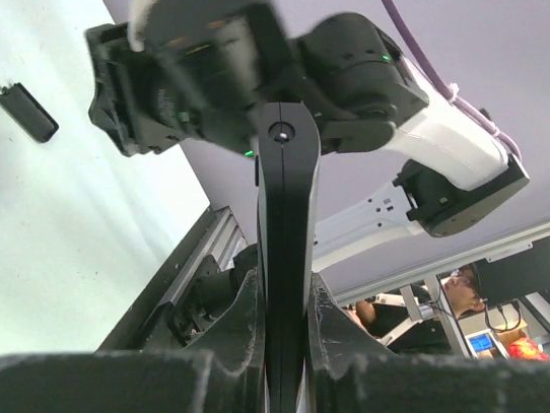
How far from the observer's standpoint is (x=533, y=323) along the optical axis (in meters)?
4.257

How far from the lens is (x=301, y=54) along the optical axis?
269mm

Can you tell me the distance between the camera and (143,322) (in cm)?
48.1

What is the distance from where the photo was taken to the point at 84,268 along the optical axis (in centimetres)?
41.7

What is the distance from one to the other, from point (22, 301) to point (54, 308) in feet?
0.103

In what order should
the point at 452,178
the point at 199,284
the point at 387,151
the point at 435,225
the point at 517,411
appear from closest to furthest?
the point at 517,411 → the point at 452,178 → the point at 435,225 → the point at 199,284 → the point at 387,151

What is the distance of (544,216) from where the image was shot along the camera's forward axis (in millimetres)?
827

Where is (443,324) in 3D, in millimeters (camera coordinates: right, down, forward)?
(455, 316, 1031)

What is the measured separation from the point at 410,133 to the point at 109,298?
0.350 m

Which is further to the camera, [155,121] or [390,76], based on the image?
[155,121]

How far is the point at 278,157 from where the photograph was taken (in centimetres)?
8.5

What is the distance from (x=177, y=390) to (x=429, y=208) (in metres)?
0.449

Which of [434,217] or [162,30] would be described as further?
[434,217]

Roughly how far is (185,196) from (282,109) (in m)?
0.635

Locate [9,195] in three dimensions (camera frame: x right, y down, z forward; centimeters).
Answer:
(-23.8, -1.0, 36.5)

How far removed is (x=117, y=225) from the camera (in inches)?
19.49

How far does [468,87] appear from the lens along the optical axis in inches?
29.26

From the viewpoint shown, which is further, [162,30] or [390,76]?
[390,76]

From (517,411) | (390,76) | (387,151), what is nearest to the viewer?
(517,411)

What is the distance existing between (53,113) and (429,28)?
62.7 cm

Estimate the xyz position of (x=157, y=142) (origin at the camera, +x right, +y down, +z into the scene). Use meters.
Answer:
(-0.095, -0.052, 0.330)

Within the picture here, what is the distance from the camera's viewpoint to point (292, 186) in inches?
3.22

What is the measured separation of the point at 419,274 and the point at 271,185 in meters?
0.902
